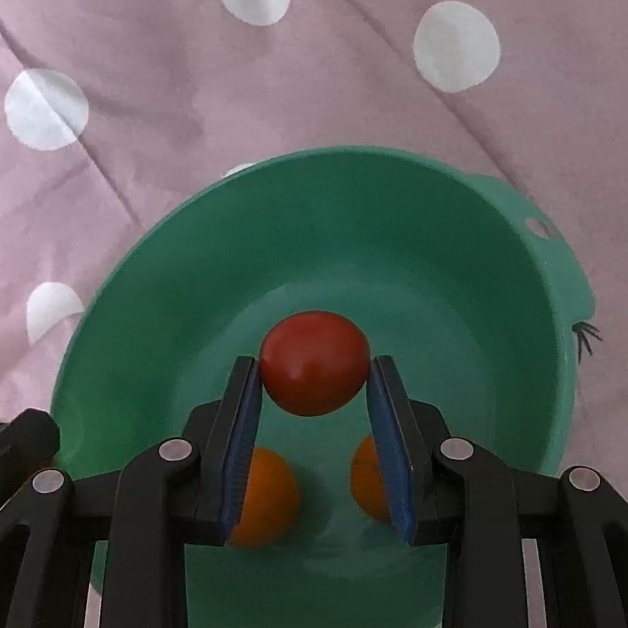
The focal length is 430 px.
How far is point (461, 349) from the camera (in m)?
0.18
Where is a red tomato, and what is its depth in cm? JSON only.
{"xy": [314, 357], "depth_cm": 11.1}
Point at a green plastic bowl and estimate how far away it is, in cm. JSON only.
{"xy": [431, 255], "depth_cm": 19.1}
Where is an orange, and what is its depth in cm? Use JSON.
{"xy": [271, 502], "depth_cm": 14.5}
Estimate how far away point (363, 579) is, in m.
0.13
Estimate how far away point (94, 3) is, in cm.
25.2
